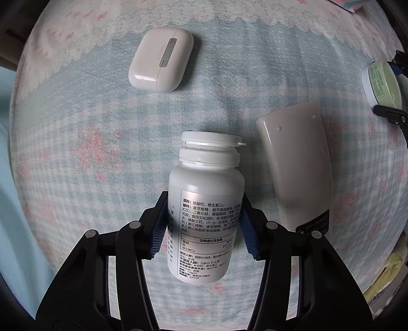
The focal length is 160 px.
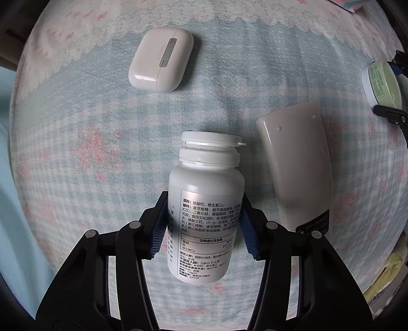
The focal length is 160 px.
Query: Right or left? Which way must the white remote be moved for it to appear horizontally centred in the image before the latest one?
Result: left
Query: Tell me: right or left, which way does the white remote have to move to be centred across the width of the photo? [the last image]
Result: left
